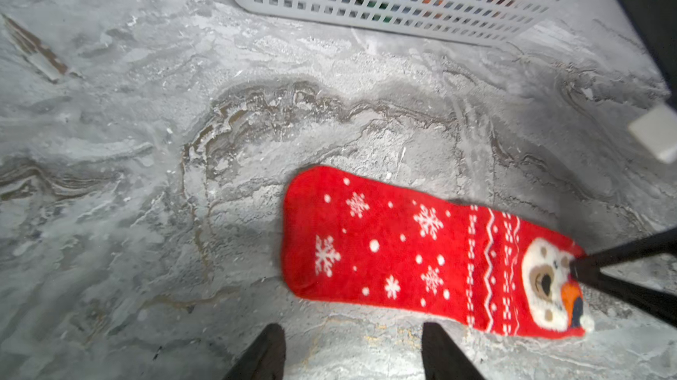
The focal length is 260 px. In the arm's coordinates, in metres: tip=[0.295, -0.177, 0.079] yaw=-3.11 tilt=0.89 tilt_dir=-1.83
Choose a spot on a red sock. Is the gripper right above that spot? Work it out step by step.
Red sock: at (379, 245)
Going straight down, the gripper lands at: (318, 325)
Offset right in the image ~ 0.038 m
Offset up in the image ~ 0.046 m
Image right, in the arm's axes = (cos(yaw), sin(yaw)) = (cos(-3.11), sin(-3.11)) = (-1.000, -0.032)
Image up, in the arm's axes = (-sin(yaw), cos(yaw)) = (0.032, -1.000)
Move = offset right * image right + offset up * image up = 0.038 * (-1.000, -0.032) + 0.046 * (0.032, -1.000) = (-0.037, -0.047) m
Target = tip + move = (0.295, -0.177) + (-0.037, -0.047) = (0.258, -0.224) m
Length of the move = sqrt((-0.037)**2 + (-0.047)**2) = 0.060 m
Lined up (within 0.02 m)? 0.060 >= 0.02, so no
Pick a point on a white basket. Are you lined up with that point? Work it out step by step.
White basket: at (471, 7)
Going straight down, the gripper lands at: (318, 325)
Offset right in the image ~ 0.108 m
Offset up in the image ~ 0.230 m
Image right, in the arm's axes = (cos(yaw), sin(yaw)) = (cos(-3.11), sin(-3.11)) = (-1.000, -0.032)
Image up, in the arm's axes = (-sin(yaw), cos(yaw)) = (0.032, -1.000)
Move = offset right * image right + offset up * image up = 0.108 * (-1.000, -0.032) + 0.230 * (0.032, -1.000) = (-0.101, -0.233) m
Target = tip + move = (0.295, -0.177) + (-0.101, -0.233) = (0.194, -0.410) m
Length of the move = sqrt((-0.101)**2 + (-0.233)**2) = 0.254 m
Lined up (within 0.02 m)? 0.254 >= 0.02, so no
